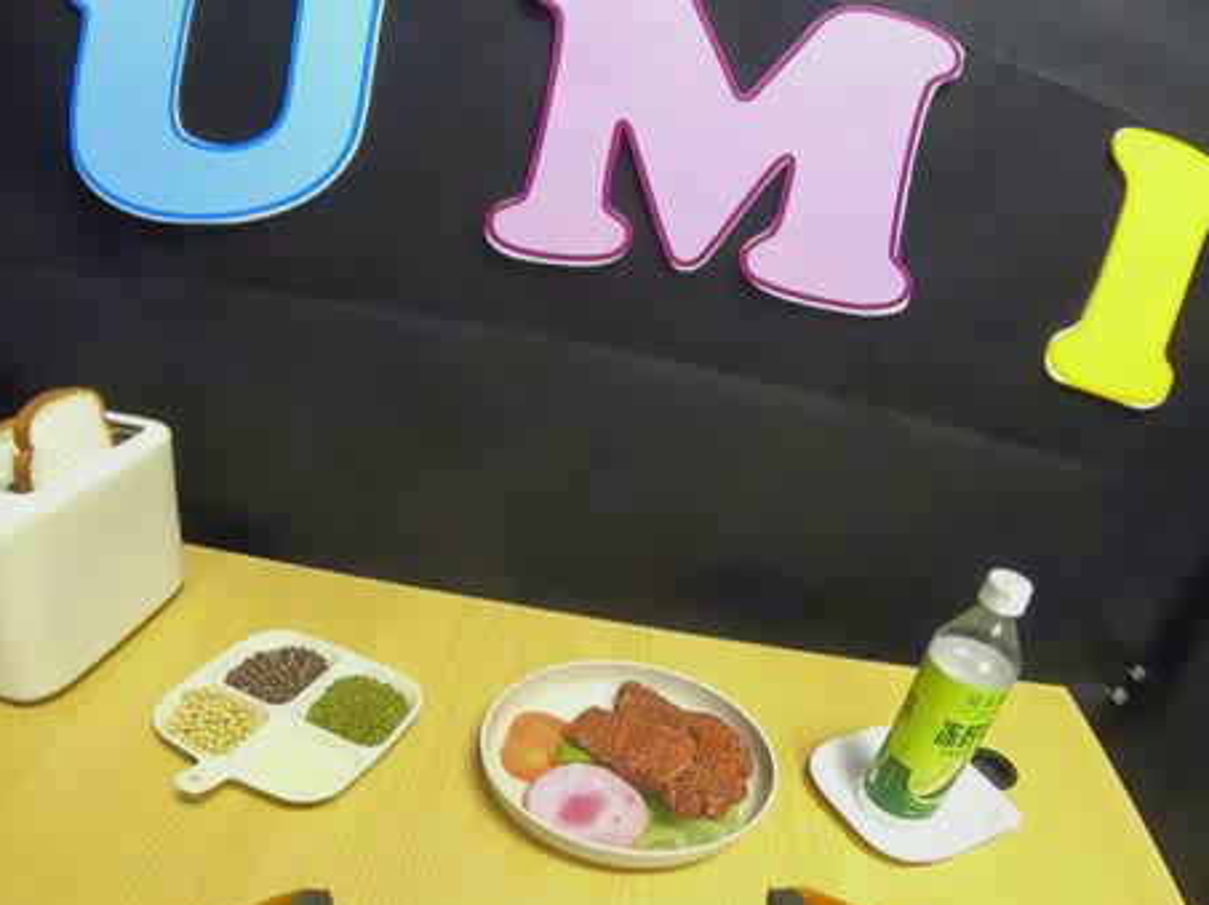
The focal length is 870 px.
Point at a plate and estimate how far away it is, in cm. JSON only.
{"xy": [577, 684], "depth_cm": 65.3}
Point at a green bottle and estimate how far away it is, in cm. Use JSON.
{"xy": [967, 676], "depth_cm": 47.1}
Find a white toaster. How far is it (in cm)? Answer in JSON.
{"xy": [44, 569], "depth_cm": 51.8}
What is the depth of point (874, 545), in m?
0.742
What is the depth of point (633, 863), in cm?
49.1
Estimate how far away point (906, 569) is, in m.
0.753
